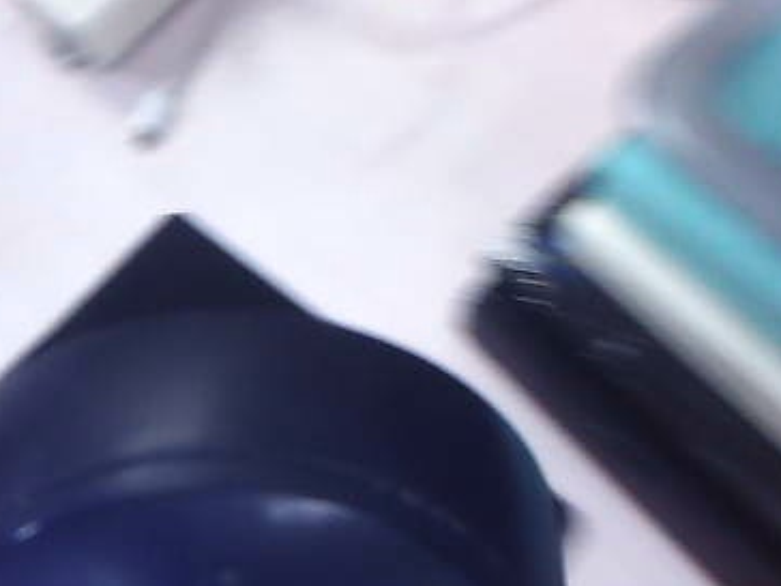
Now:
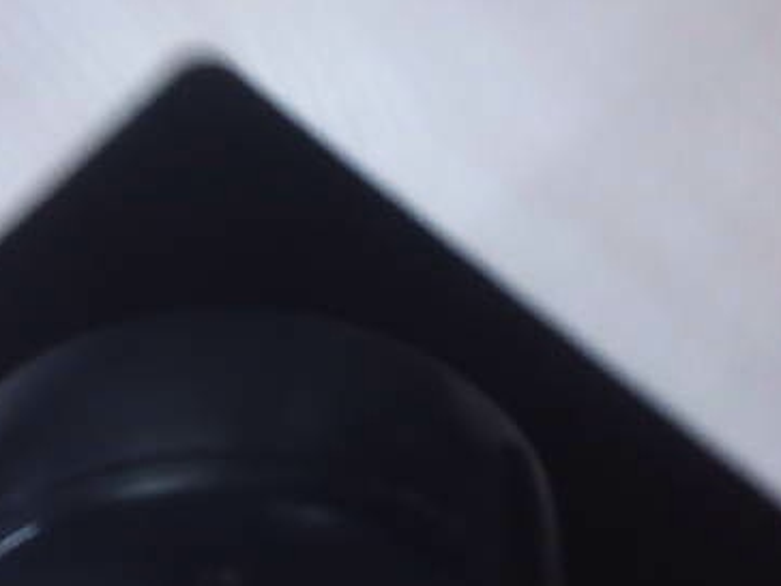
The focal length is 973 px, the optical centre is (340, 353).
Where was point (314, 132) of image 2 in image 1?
[232, 255]
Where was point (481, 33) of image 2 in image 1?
[313, 209]
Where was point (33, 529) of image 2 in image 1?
on the gripper
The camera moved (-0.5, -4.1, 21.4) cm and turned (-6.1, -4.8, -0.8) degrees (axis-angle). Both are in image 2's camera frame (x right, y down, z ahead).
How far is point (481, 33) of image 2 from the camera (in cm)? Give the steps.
Same point in image 1: (313, 209)
Lens distortion: small
Without the rotation = (313, 209) rotated by (6.1, 4.8, 0.8) degrees = (398, 101)
Disparity in x = 398 − 481 = -83 px
Pixels from centre = 398 − 340 = 58 px
Depth = (focal length × move right − pixels from centre × move ahead) ÷ disparity = (973 × (-0.5) − 58 × 21.4) ÷ (-83) = (-486.5 − 1241.2) ÷ (-83) = -1727.7 ÷ (-83) = 20.8 cm
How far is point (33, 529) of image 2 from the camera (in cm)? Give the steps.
Same point in image 1: it moves with the camera, so can't triangulate
Depth by eye ≈ 7.3 cm
